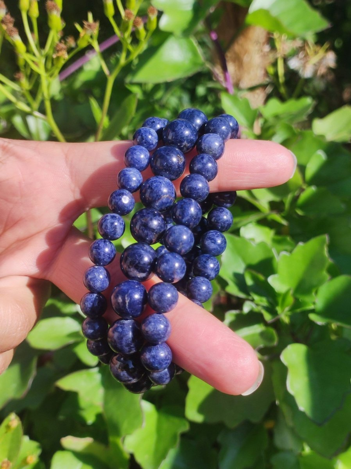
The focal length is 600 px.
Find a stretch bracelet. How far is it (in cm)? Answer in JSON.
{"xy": [174, 251], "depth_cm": 17.2}
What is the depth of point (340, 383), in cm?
18.3
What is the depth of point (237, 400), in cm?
20.2
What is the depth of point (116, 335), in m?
0.16
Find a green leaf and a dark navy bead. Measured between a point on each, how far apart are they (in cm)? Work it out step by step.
Green leaf: at (168, 61), depth ≈ 23.2 cm
Dark navy bead: at (129, 298), depth ≈ 16.3 cm
Difference in the image plane ≈ 8.5 cm
Depth difference = 23.2 - 16.3 = 6.9 cm
Distance = sqrt(difference in the image plane^2 + depth difference^2) = sqrt(8.5^2 + 6.9^2) = 10.9 cm
